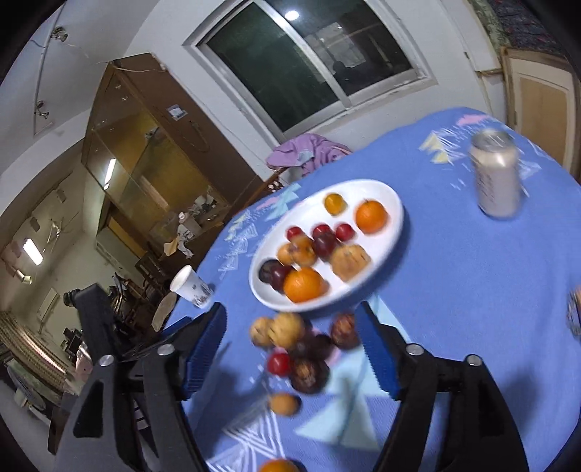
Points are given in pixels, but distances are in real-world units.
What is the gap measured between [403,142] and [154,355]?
0.553m

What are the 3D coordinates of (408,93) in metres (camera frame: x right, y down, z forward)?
(0.668, -0.888, 0.927)

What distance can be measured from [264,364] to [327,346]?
10.2cm

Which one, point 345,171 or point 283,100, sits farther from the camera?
point 283,100

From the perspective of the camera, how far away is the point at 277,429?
0.180 m

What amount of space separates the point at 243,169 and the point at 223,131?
1.066 ft

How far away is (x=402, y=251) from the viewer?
10.01 inches

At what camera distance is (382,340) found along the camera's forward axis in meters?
0.083

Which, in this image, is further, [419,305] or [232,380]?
[232,380]

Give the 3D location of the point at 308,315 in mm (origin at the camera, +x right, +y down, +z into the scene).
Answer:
(21, 88, 280)

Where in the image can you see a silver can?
(496,174)

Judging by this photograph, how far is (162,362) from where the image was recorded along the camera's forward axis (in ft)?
0.215

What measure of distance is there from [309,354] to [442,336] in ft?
0.427

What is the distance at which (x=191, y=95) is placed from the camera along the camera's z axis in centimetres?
120.6

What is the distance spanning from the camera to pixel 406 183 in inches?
13.24

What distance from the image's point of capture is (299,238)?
325mm

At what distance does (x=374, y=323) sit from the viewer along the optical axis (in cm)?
9.7

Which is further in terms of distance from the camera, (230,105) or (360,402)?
(230,105)
